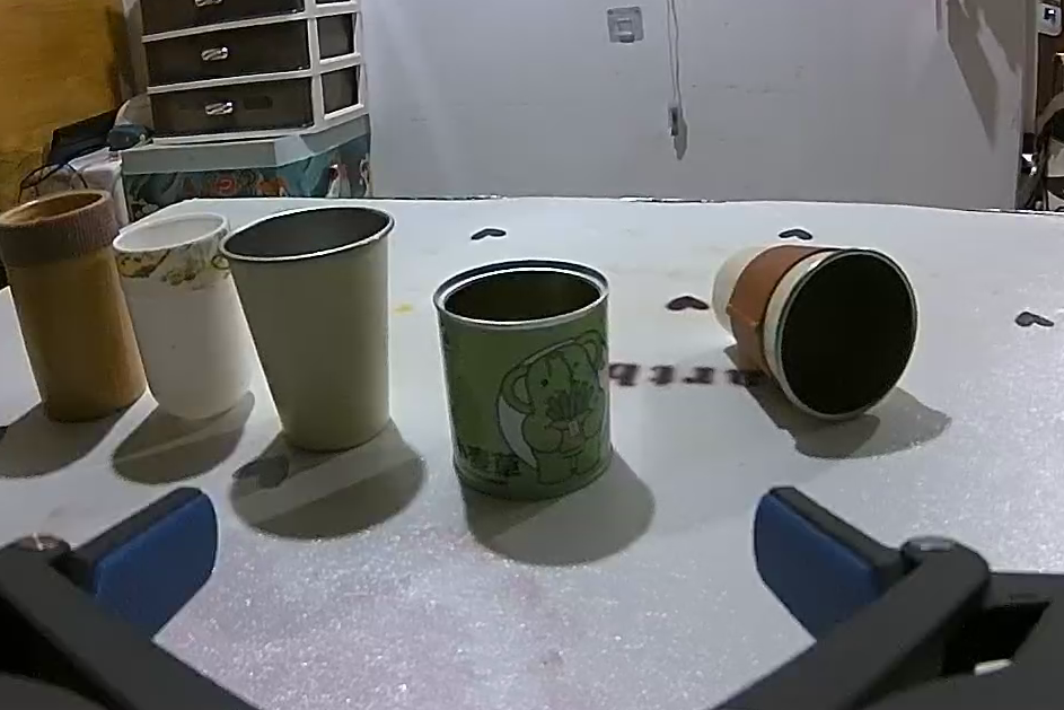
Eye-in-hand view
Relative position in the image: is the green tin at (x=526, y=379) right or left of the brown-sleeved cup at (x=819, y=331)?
Left.
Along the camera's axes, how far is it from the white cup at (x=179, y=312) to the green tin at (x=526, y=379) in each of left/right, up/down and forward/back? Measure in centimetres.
16.9 centimetres to the right, 2.4 centimetres down and 7.3 centimetres back.
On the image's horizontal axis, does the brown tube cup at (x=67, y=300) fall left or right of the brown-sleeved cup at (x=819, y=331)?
Left.
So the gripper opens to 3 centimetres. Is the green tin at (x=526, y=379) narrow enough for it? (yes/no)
No.
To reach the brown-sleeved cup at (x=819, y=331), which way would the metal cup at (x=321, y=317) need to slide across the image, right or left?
Right.
